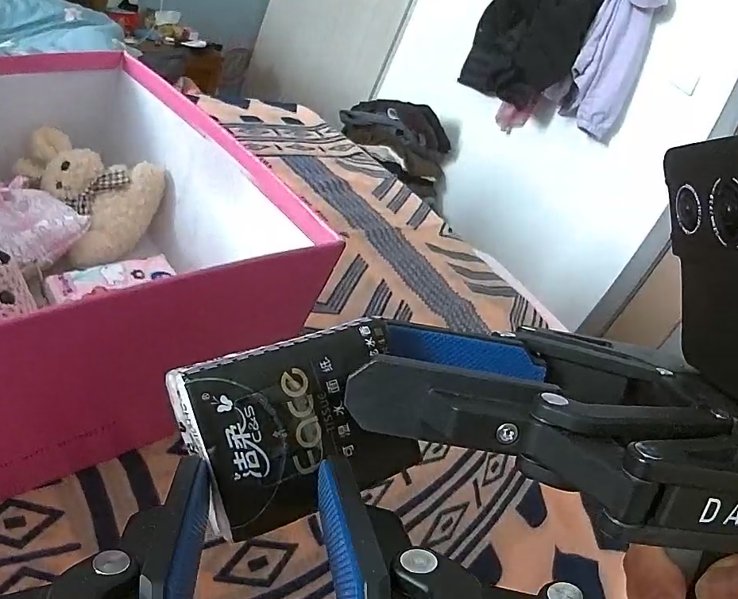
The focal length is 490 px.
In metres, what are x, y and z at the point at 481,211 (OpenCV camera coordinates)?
(0.398, -0.304, 1.658)

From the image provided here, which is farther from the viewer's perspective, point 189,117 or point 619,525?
point 189,117

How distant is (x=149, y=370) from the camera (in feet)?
0.53

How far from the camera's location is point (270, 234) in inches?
8.95

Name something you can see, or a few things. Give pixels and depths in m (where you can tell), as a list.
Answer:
- black tissue pack (271, 436): 0.116 m
- cream bunny (96, 191): 0.261 m
- small pink packet (113, 282)

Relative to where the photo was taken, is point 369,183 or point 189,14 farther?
point 189,14

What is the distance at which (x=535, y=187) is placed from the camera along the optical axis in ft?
4.93

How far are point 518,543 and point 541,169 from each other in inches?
55.94

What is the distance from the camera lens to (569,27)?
1.15 meters

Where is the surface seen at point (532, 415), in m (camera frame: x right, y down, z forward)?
(0.037, 0.024, 0.101)

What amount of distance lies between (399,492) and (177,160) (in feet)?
0.75

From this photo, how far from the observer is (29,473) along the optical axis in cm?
14.8

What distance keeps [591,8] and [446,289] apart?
4.018 feet

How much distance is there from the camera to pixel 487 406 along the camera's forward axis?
10.5 centimetres

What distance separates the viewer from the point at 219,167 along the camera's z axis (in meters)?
0.24

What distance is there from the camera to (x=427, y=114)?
1564mm

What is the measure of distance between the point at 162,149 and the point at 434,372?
0.24 metres
